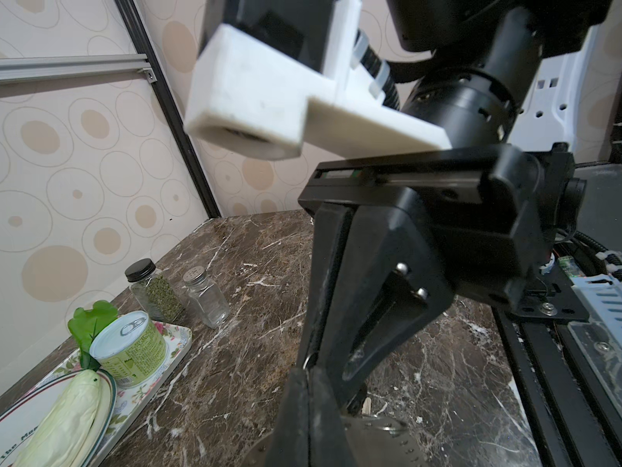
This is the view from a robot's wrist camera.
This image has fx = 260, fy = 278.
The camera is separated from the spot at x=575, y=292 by 31.9 centimeters.
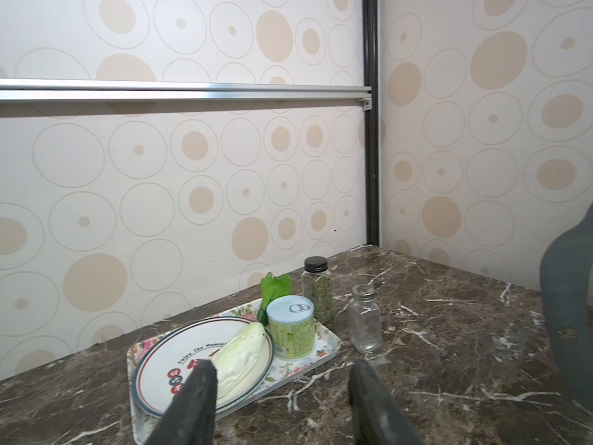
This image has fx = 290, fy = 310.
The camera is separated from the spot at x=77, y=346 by 53.9 centimeters.
